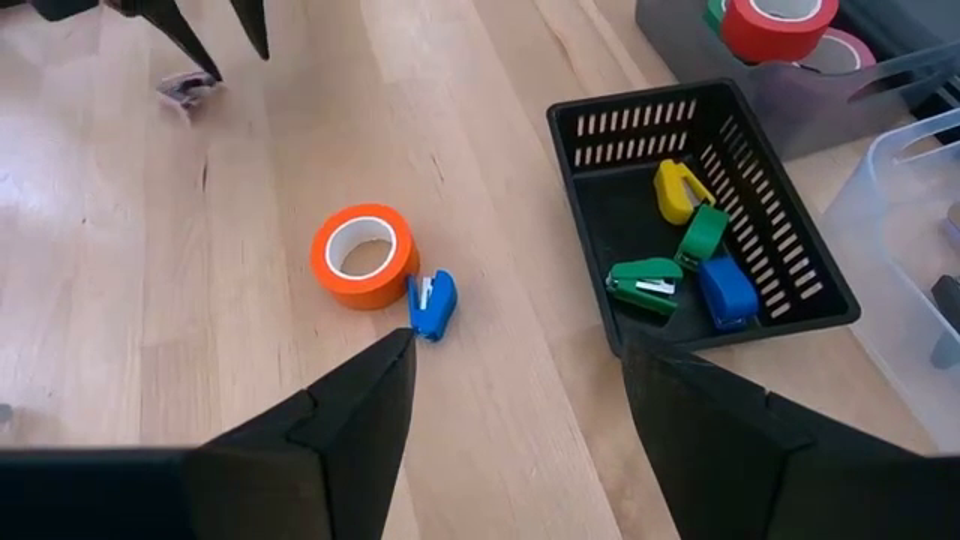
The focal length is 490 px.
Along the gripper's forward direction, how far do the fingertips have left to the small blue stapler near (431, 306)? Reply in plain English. Along where the gripper points, the separation between its tips and the small blue stapler near (431, 306) is 15.2 centimeters.
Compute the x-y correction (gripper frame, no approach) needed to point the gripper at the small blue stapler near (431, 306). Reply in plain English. In the gripper's own frame, pointing the fingers straight at the small blue stapler near (431, 306) calls for a shift of 3.7 centimeters to the left and 6.0 centimeters down.
